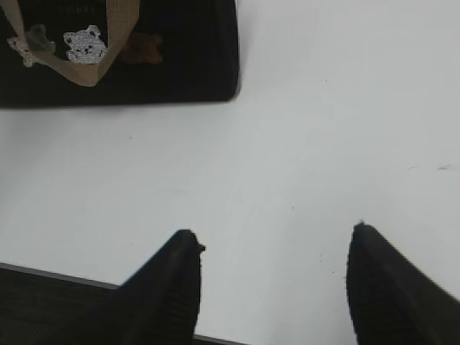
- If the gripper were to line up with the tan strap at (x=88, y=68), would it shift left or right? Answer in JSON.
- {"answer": "left"}
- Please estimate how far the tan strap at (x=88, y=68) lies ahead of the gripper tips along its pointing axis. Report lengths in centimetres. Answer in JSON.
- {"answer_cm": 29.6}
